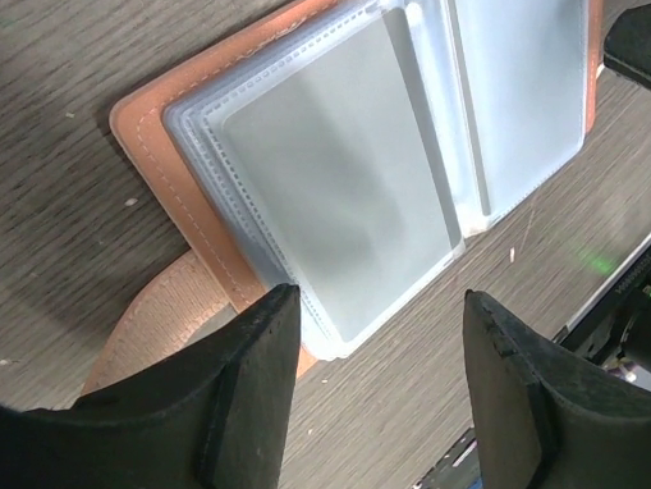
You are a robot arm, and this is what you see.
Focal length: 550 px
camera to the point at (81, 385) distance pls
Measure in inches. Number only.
5.7
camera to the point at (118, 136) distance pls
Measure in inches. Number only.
4.6
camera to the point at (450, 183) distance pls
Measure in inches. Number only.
6.7
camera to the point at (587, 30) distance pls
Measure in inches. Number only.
6.9
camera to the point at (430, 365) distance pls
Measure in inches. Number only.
9.3
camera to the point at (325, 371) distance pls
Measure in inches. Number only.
7.7
